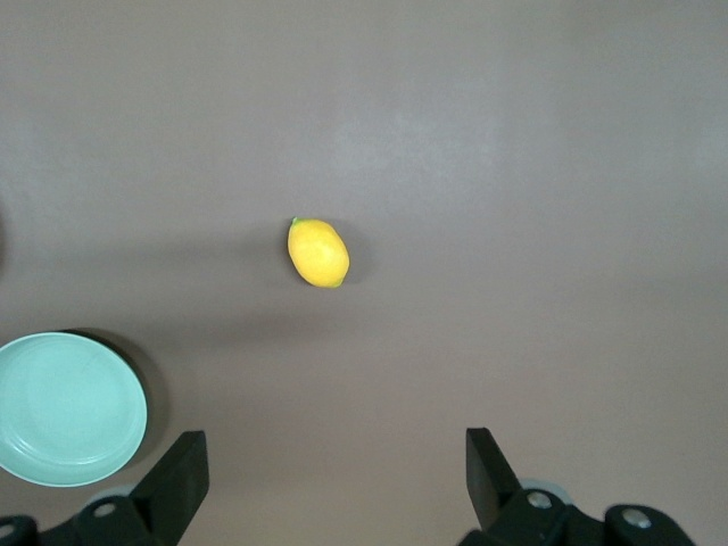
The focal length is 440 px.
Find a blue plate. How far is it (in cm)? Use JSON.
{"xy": [72, 397], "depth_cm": 53.7}
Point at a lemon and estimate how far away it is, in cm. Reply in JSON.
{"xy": [316, 249], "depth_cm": 48.9}
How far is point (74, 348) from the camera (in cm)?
52.6
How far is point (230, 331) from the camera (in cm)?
54.8
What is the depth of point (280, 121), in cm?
50.8
